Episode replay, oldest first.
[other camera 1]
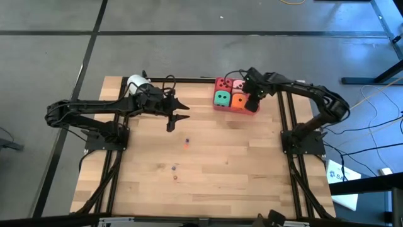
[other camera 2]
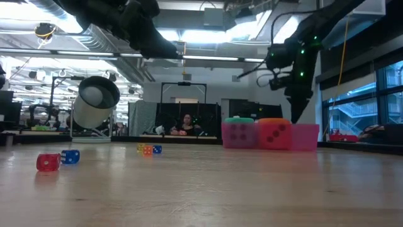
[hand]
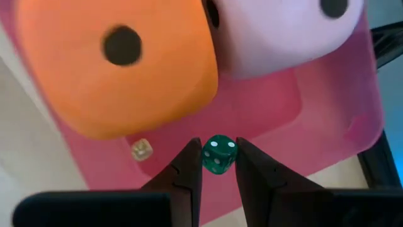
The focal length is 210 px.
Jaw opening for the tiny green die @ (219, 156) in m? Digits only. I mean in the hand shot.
0.015

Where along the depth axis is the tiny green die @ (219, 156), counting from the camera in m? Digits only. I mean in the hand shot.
0.095

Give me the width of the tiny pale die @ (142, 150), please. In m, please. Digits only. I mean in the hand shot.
0.016

